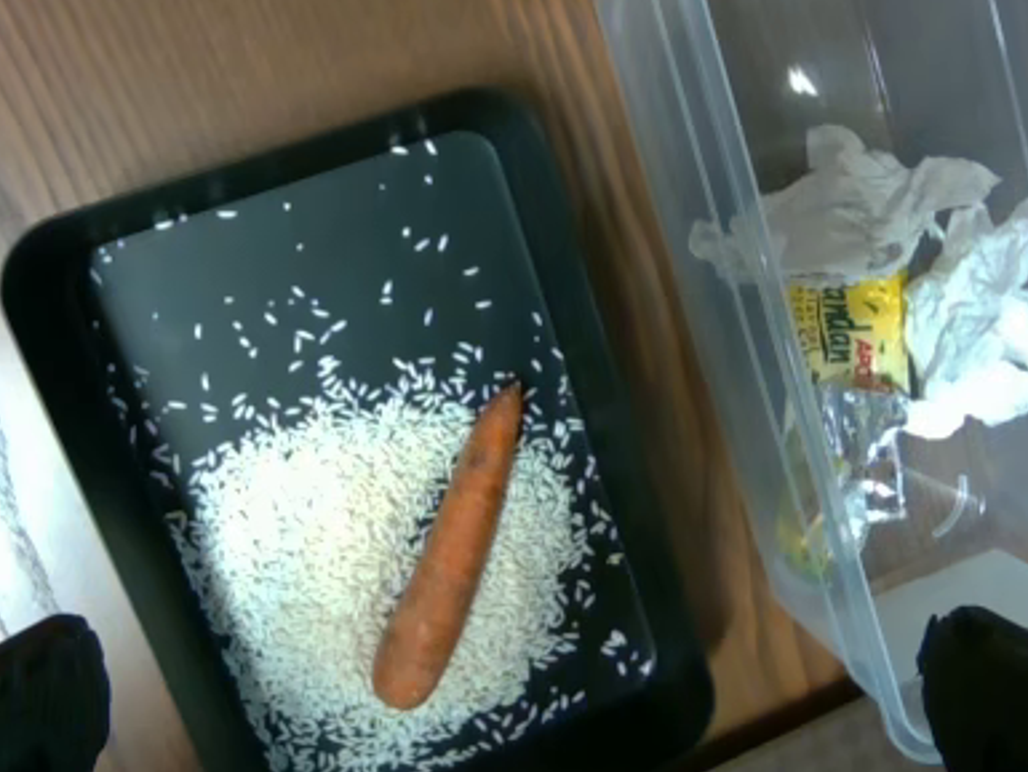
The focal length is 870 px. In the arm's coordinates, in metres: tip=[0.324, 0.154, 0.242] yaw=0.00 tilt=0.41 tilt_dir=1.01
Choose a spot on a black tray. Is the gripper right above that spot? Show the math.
Black tray: pixel (177, 255)
Spot straight below the gripper: (358, 366)
Gap right in the picture ≈ -0.066 m
Gap up in the picture ≈ 0.042 m
Picture right, in the arm's axes = (cos(yaw), sin(yaw)) = (cos(0.00), sin(0.00)) = (1.000, 0.000)
Picture up, in the arm's axes = (-sin(yaw), cos(yaw)) = (0.000, 1.000)
Move = gap right * picture right + gap up * picture up = -0.066 * (1.000, 0.000) + 0.042 * (0.000, 1.000) = (-0.066, 0.042) m
Target = tip + move = (0.324, 0.154) + (-0.066, 0.042) = (0.258, 0.196) m
Length of the move = sqrt((-0.066)^2 + 0.042^2) = 0.078 m
Lined up (within 0.02 m)? 0.078 >= 0.02, so no
